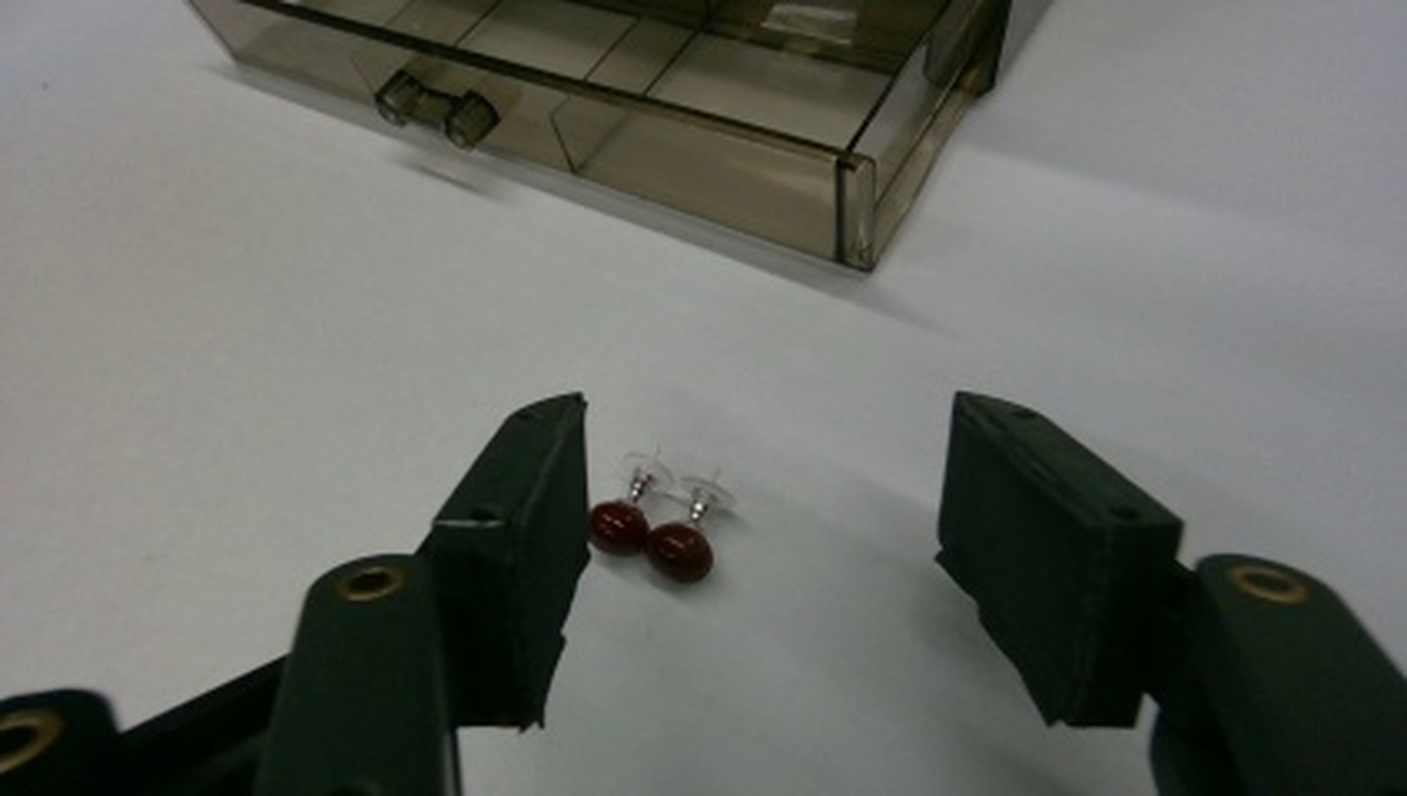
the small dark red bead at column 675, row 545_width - 0.010 m
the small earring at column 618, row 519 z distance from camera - 0.122 m
